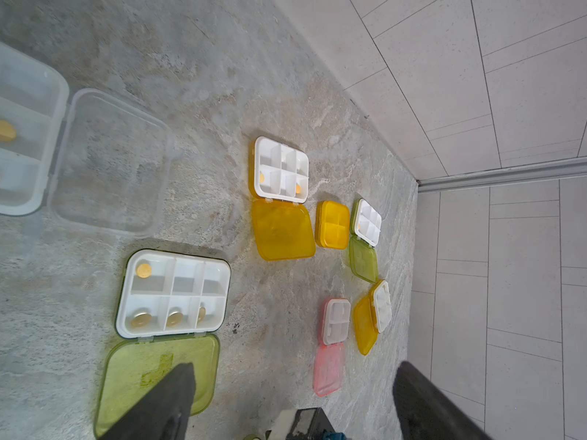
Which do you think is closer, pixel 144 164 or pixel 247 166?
pixel 144 164

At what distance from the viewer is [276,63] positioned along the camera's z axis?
1.074ft

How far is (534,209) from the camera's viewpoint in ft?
1.96

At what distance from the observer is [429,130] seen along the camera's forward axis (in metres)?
0.55

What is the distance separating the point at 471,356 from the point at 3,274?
2.756 ft

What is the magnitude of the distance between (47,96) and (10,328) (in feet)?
0.47

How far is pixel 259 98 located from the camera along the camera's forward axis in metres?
0.30

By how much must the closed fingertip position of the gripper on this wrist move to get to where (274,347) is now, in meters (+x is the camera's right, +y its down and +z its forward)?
(-0.024, 0.099, 0.215)

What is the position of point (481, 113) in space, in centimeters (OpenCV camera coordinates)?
(35.9, -19.0, 47.9)

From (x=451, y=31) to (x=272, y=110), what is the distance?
0.883ft

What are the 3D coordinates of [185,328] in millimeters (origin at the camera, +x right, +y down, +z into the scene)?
(-100, 94, 222)

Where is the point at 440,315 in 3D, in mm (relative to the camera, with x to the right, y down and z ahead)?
(412, 253, 677)

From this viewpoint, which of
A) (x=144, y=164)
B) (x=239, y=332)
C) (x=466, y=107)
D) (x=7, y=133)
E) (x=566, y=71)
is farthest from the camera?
(x=466, y=107)

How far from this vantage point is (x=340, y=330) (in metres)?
0.39

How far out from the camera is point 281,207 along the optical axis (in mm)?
312

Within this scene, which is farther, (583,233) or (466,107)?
(583,233)

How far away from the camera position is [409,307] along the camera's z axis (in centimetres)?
72.8

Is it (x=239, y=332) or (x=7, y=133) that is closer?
(x=7, y=133)

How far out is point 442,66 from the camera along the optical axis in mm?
399

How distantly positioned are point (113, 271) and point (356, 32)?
0.41 metres

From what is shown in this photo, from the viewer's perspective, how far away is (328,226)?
0.37 metres

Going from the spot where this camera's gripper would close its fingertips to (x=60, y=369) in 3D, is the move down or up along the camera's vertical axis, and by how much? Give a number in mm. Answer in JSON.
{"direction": "down", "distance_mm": 42}

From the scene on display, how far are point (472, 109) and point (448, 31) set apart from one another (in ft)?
0.60

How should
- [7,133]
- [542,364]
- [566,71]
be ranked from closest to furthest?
1. [7,133]
2. [566,71]
3. [542,364]

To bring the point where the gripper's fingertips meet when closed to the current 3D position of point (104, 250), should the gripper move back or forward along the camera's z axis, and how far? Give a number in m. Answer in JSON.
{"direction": "forward", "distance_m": 0.095}

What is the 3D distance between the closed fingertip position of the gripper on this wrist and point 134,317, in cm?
16.7

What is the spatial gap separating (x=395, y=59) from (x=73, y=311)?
490 millimetres
